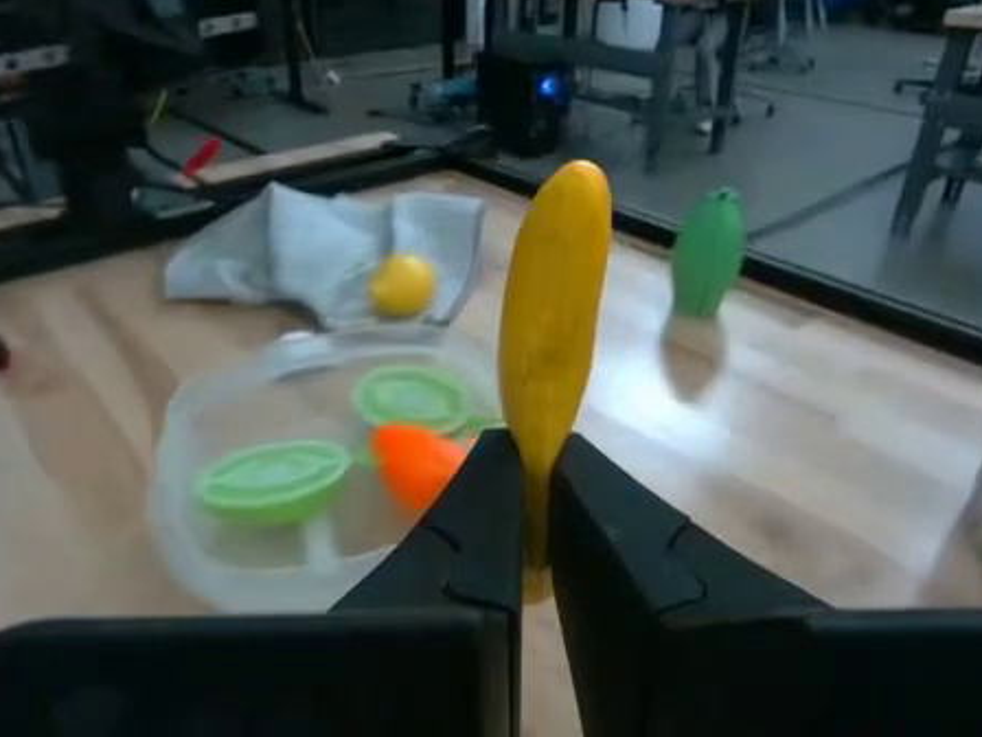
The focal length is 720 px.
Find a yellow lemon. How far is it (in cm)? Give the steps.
Position in the image: (404, 279)
Endpoints: (371, 286), (435, 286)
Span in the image = 435 - 371 = 64 px
Actual span: about 4.5 cm
Distance = focal length * actual span / span in the image = 720 * 4.5 / 64 = 50.6 cm
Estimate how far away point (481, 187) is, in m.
0.783
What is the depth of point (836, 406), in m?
0.436
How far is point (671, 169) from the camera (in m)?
3.764
